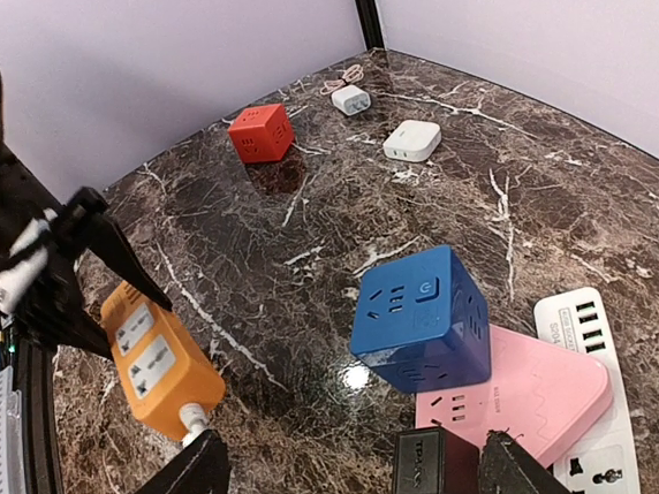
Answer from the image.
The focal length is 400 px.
To guide a person at the camera from the blue cube socket at (422, 316) to the white power strip, do I say go right or left?
=> right
A tool is carried from the plug straight over to the pink socket at (538, 395). Does it head right or left in the picture?
=> right
Would the red cube at (259, 133) lead if the plug and the red cube at (259, 133) got reeled in toward the camera together?
=> no
Using the usual image convention with the origin at the top-left corner, which has a greater row index: the white power strip or the blue cube socket at (422, 316)?
=> the white power strip
Someone meant to say 'the left one' of the white adapter and the red cube at (259, 133), as the camera sees them, but said 'the right one' by mistake. Which did they intend, the white adapter or the red cube at (259, 133)?
=> the red cube
To set a sponge in the opposite half of the image from the white power strip, should the robot put it in the right or left half?
=> left
